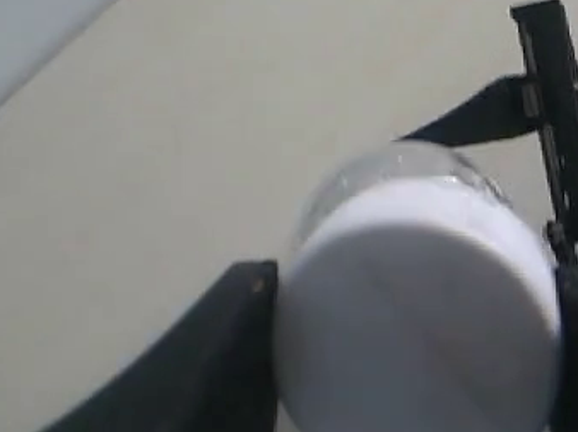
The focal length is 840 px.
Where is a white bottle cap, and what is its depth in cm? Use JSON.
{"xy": [419, 330], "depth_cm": 10.1}
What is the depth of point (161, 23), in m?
0.478
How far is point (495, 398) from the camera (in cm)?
8.2
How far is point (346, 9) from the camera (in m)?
0.476
